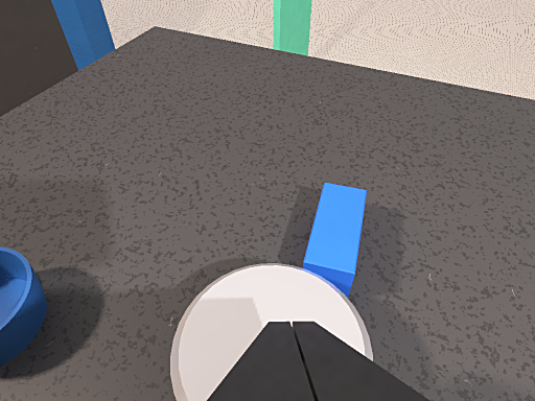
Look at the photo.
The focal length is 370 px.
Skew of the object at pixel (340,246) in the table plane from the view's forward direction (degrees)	16
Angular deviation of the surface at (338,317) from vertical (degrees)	90
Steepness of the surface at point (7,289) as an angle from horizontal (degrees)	0
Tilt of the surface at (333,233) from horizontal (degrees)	0
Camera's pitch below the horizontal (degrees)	46
